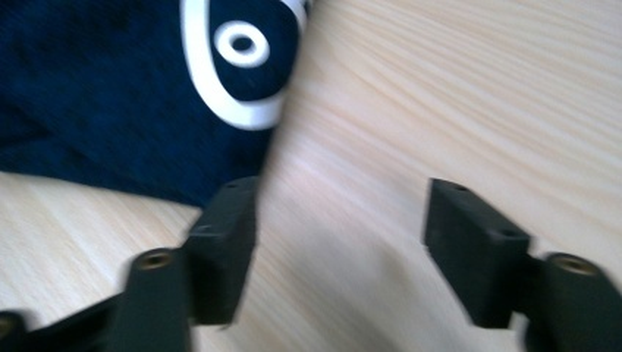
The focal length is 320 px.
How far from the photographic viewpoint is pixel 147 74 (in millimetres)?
140

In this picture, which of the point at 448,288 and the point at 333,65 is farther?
the point at 333,65

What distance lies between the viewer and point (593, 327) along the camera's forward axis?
0.159 ft

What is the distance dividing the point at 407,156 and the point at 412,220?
31 mm

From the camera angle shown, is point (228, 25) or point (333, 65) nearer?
point (228, 25)

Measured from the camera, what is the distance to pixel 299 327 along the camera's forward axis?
0.389 ft

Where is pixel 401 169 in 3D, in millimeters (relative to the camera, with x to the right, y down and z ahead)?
(42, -3, 146)

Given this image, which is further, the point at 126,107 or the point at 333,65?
the point at 333,65

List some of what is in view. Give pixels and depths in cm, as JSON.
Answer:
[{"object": "cloth", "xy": [110, 110], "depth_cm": 13.6}]

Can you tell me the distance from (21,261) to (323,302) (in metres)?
0.12

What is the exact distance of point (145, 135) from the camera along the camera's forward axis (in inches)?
5.26

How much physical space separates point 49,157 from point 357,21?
172 mm

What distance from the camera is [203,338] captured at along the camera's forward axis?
115 millimetres

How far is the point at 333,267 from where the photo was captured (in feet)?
0.42

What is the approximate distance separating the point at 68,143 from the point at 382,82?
150 mm

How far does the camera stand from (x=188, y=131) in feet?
0.44

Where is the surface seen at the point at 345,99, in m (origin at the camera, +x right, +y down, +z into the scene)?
(0.018, -0.040, 0.164)

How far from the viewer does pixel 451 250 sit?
8.3cm
